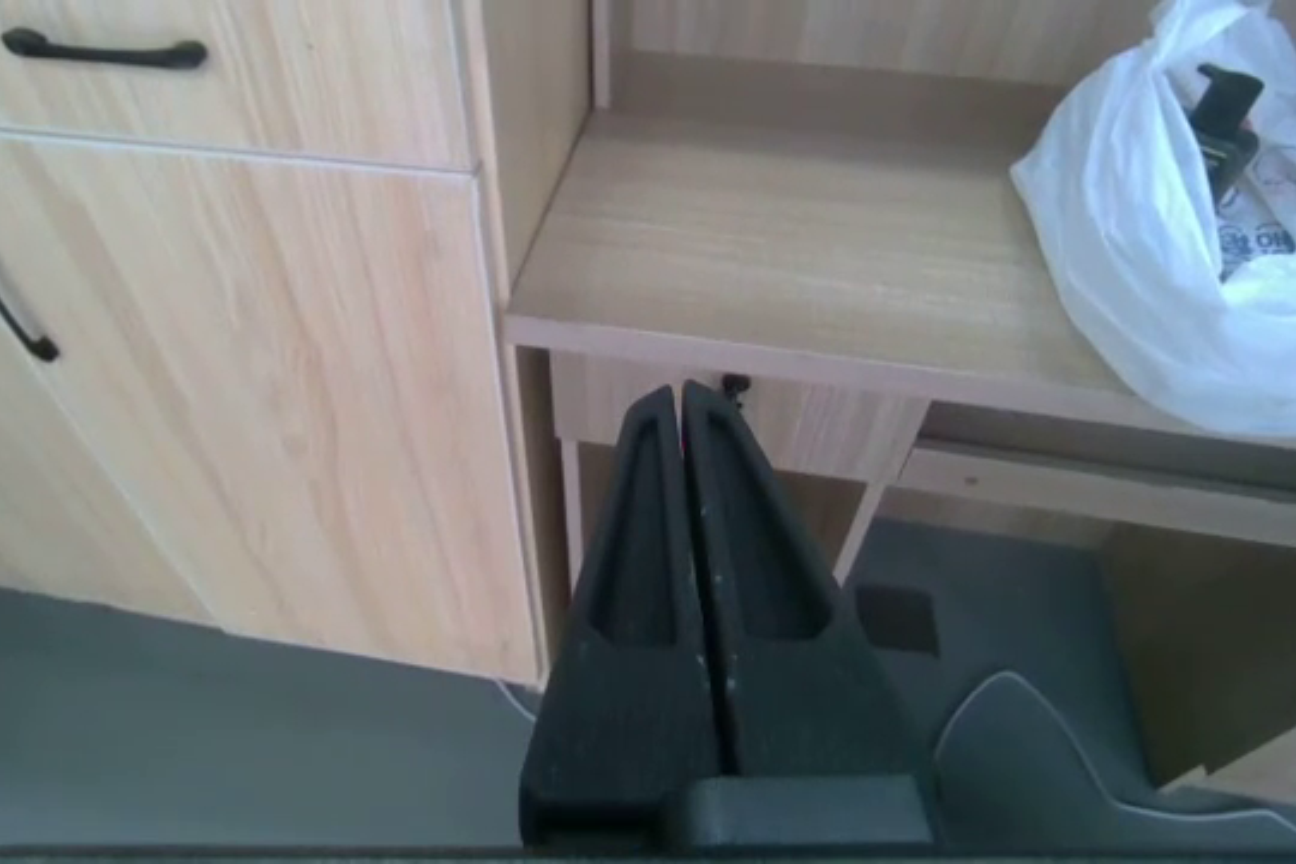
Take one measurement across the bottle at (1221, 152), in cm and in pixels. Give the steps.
Real span: about 8.2 cm
Edge pixels: (1218, 200), (1228, 71)
Span in the image = sqrt((1228 - 1218)^2 + (200 - 71)^2) = 129 px
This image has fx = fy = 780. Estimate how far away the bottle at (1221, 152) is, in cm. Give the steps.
Depth = focal length * real span / span in the image = 780 * 8.2 / 129 = 49.6 cm
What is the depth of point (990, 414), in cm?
57.9
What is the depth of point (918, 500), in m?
1.143
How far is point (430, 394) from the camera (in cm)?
59.6
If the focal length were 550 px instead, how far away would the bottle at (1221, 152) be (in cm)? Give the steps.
Depth = focal length * real span / span in the image = 550 * 8.2 / 129 = 35.0 cm
